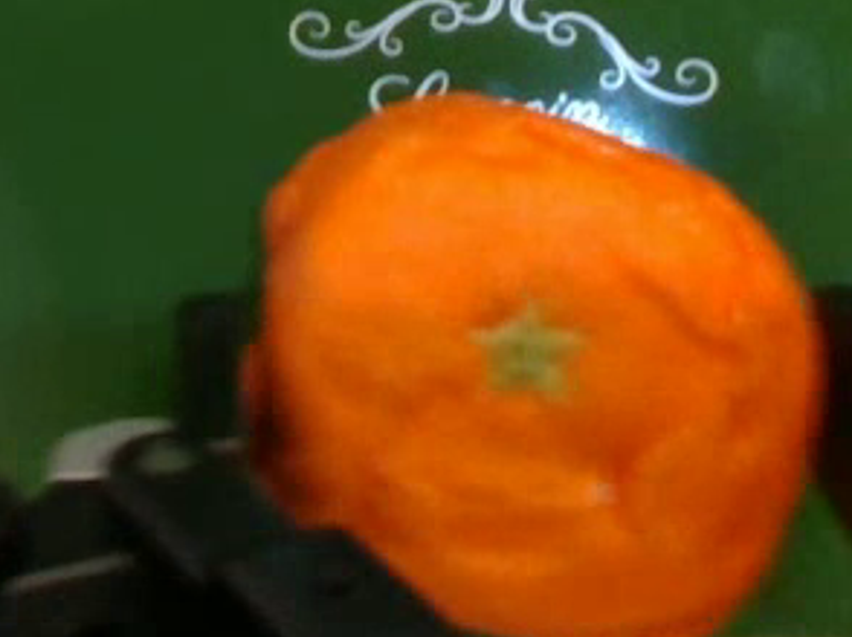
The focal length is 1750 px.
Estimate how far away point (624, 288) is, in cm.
17.6
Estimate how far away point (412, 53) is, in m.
0.229
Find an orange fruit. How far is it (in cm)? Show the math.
Location: (534, 357)
Edge pixels: (265, 286), (804, 475)
Size in the image = sqrt((804 - 265)^2 + (475 - 286)^2) = 571 px
True size: about 5.8 cm
Depth = focal length * true size / size in the image = 1750 * 5.8 / 571 = 17.8 cm
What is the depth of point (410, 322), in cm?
17.8
